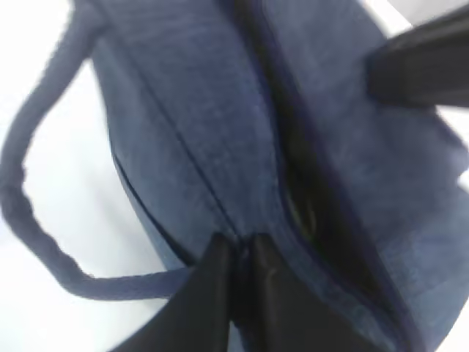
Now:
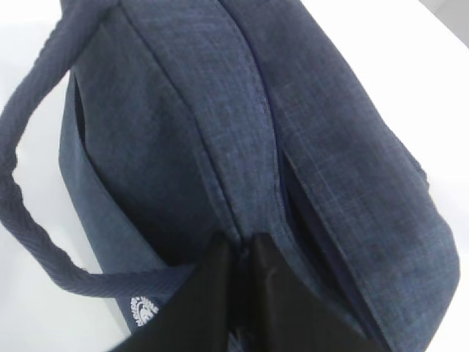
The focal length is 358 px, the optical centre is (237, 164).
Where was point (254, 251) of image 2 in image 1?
on the gripper
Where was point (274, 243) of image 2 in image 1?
on the gripper
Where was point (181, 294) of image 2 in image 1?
on the gripper
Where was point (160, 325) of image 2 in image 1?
on the gripper
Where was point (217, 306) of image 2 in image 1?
on the gripper
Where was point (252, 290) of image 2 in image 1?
on the gripper
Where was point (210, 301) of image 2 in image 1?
on the gripper
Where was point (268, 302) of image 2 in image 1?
on the gripper
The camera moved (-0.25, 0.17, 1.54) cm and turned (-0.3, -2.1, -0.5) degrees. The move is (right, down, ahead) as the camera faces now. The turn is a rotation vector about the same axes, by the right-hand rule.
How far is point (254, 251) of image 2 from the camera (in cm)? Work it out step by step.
Same point in image 1: it moves with the camera, so can't triangulate
Depth ≈ 10.4 cm
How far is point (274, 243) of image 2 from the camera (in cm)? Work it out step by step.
Same point in image 1: it moves with the camera, so can't triangulate
Depth ≈ 11.0 cm
